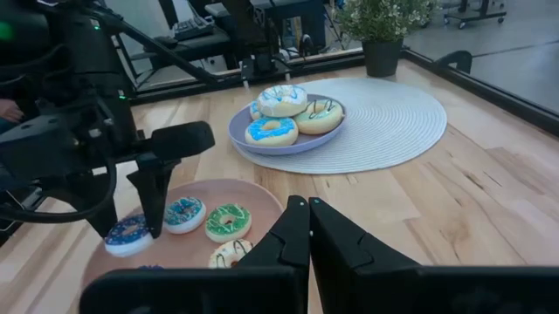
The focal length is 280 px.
Question: Where would the white placemat seen at (395, 126) land, bottom or top, once the image is given a quarter-turn counterclockwise?
[A] top [B] bottom
Answer: A

Question: Were both items moved onto the same ray from the camera without changing their distances, which would be the occluder, the green donut seen at (230, 218) or the white-iced donut seen at (282, 99)?
[A] the white-iced donut [B] the green donut
Answer: B

